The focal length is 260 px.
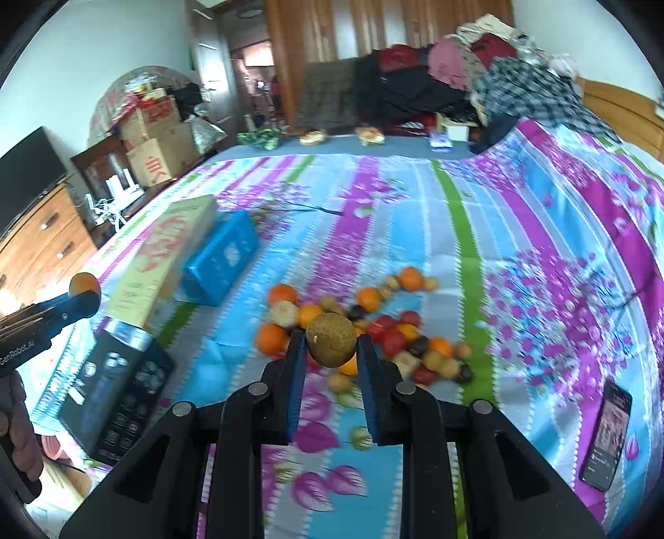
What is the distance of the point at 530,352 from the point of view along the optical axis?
0.256m

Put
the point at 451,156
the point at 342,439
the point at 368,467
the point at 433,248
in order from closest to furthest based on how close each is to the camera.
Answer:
the point at 368,467 < the point at 342,439 < the point at 433,248 < the point at 451,156

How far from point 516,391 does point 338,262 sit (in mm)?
342

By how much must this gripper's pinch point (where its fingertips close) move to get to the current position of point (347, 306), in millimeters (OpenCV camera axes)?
(22, 7, 238)

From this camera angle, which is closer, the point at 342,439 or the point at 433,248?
the point at 342,439

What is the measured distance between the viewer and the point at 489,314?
0.319 m

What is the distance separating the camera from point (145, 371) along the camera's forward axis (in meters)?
0.237

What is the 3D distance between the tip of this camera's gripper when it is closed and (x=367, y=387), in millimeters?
48

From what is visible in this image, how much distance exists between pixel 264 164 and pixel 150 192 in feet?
3.290

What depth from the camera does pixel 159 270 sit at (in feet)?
0.960

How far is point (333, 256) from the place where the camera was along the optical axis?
44.8 centimetres

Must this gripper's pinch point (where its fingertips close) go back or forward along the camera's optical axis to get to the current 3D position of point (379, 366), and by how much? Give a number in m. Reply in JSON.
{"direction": "back", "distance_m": 0.042}

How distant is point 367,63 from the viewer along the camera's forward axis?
3.612 ft

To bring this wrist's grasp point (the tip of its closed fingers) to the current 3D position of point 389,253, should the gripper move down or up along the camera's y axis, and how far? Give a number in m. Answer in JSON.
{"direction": "up", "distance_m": 0.077}

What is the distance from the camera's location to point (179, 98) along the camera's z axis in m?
1.354

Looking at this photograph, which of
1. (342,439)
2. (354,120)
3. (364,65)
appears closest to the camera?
(342,439)

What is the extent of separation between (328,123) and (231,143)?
1.064 metres

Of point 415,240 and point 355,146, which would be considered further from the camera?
point 355,146

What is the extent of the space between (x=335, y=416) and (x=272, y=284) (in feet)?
0.771

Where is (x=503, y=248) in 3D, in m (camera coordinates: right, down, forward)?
(0.335, -0.053, 0.412)

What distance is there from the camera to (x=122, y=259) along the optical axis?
20.88 inches

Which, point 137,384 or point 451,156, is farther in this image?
point 451,156

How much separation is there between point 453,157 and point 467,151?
0.456 feet

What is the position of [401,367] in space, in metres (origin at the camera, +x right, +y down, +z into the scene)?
(0.078, 0.102, 0.264)

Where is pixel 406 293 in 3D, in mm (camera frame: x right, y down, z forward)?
(114, 27, 377)

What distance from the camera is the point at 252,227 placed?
0.471 m

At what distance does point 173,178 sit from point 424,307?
170.5 cm
